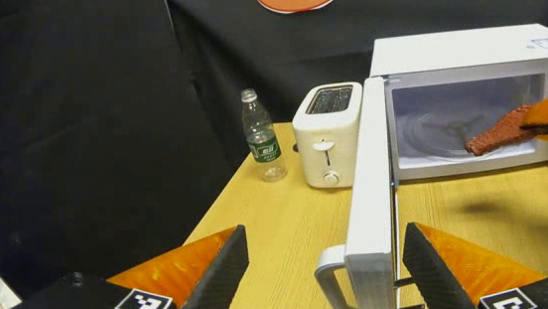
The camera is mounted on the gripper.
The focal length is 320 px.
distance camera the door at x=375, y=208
212 millimetres
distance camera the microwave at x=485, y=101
578 millimetres
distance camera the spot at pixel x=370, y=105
356 millimetres
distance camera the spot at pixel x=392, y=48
548 millimetres
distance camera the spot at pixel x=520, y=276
80 millimetres
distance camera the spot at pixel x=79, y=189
735 millimetres
